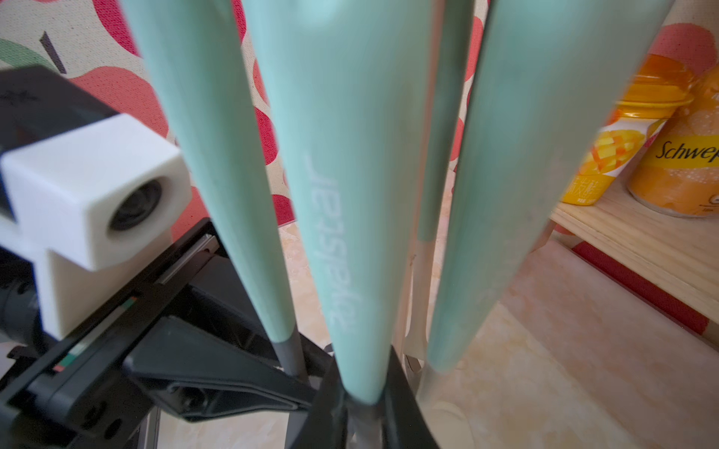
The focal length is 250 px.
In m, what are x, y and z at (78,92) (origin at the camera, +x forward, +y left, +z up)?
(0.074, 0.084, 0.034)

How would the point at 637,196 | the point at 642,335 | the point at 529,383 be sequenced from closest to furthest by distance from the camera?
the point at 637,196
the point at 529,383
the point at 642,335

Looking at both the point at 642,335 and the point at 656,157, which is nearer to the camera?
the point at 656,157

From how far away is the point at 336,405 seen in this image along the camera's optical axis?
68mm

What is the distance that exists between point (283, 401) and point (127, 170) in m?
0.101

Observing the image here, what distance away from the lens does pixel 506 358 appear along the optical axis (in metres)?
0.355

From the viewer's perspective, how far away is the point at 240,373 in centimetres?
10.4

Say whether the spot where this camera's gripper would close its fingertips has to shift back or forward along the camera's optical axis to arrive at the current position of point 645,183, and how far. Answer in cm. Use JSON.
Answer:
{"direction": "forward", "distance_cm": 14.6}

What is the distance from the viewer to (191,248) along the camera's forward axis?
142 millimetres

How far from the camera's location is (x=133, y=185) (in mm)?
67

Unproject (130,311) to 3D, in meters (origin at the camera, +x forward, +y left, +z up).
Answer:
(0.108, 0.099, -0.038)

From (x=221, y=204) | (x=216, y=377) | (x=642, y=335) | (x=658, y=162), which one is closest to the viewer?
(x=221, y=204)

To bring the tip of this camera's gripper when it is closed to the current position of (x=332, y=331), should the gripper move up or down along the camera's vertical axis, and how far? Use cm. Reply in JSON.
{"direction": "up", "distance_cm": 2.5}

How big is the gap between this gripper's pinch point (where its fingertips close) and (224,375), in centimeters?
5.7

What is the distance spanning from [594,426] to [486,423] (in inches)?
4.83

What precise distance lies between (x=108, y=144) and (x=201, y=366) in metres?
0.082

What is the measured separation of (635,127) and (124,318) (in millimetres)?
347

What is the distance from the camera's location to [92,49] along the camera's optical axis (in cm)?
36.1

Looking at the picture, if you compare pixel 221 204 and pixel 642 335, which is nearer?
pixel 221 204

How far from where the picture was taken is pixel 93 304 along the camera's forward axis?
102mm

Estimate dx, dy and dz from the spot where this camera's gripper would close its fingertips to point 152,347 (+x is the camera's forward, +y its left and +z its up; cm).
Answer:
(0.5, 8.4, 0.2)

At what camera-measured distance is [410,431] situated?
0.198 ft

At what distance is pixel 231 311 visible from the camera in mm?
119

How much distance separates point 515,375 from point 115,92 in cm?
71.0

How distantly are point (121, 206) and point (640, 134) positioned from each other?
1.067ft

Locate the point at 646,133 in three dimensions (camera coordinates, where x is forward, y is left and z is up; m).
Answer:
(0.201, -0.229, 0.062)
